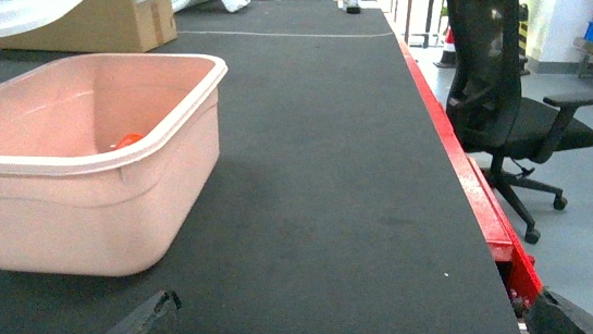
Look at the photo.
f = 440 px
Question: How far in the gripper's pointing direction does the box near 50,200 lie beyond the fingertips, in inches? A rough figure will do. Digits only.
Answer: 9

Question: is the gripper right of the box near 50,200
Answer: yep

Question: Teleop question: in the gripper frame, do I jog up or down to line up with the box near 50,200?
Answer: down

